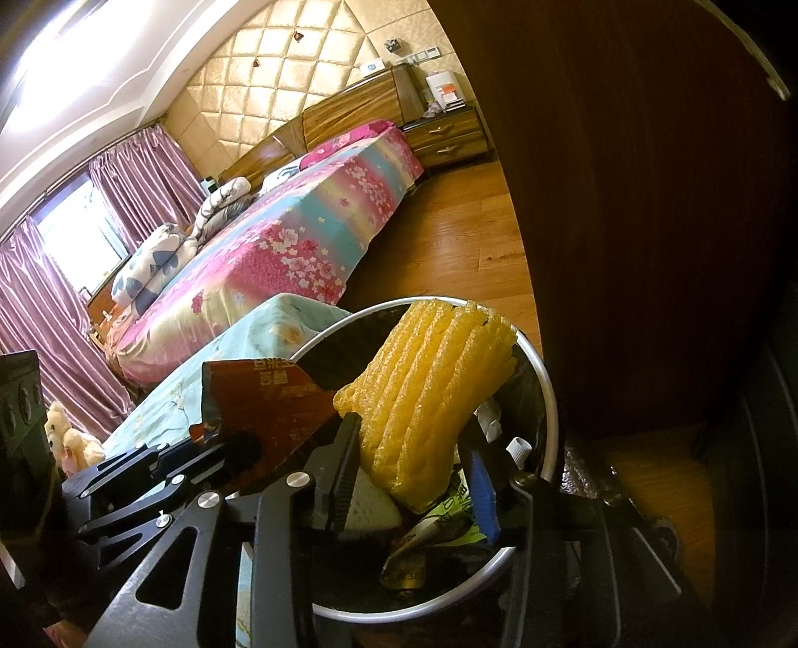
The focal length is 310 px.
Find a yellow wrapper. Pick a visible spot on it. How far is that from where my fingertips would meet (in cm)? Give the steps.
Where the fingertips would meet: at (407, 429), depth ≈ 12.9 cm
Yellow wrapper: at (444, 358), depth ≈ 11.0 cm
Forward = object depth - fingertip depth = 11.0 - 12.9 = -1.9 cm
Right of the fingertips ≈ 1.3 cm
Down from the fingertips ≈ -3.1 cm
Total distance = √(forward² + right² + down²) = √((-1.9)² + 1.3² + (-3.1)²) = 3.9 cm
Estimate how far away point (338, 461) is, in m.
0.088
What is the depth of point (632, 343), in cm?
36.1
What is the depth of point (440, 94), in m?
1.605
